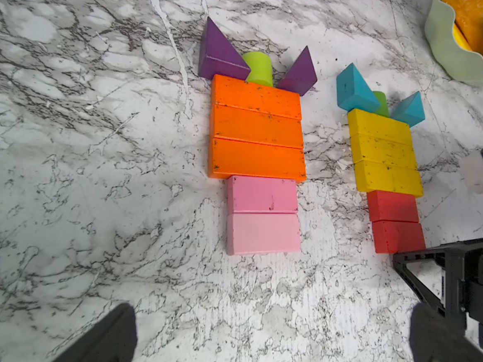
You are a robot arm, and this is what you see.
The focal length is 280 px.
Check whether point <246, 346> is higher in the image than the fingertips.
no

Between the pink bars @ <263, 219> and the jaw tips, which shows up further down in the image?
the jaw tips

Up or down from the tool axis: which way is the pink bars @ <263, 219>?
down

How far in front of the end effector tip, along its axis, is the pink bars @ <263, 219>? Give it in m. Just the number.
0.118

